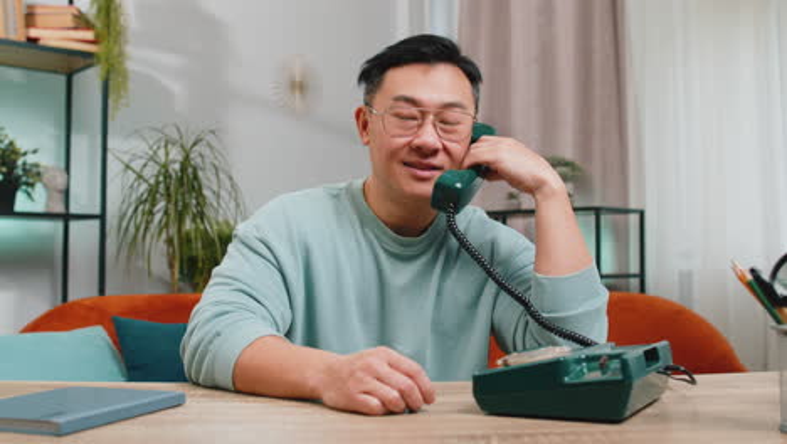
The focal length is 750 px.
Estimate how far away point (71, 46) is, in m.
2.81
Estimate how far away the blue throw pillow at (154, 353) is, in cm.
188.5
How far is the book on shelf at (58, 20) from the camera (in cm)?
279.9
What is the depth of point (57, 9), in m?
2.79
